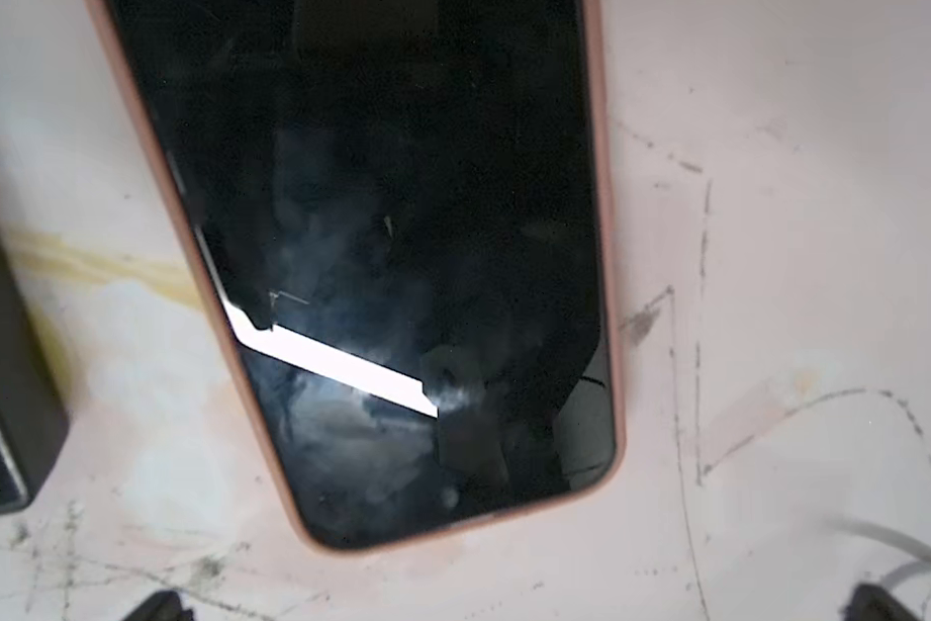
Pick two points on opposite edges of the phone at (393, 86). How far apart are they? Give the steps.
True size ≈ 7.2 cm
Opposite edges: (131, 108), (601, 70)
Size in the image = √((601 - 131)² + (108 - 70)²) = 472 px
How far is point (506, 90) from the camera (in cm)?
11.1
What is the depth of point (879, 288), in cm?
15.4
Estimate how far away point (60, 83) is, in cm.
10.3
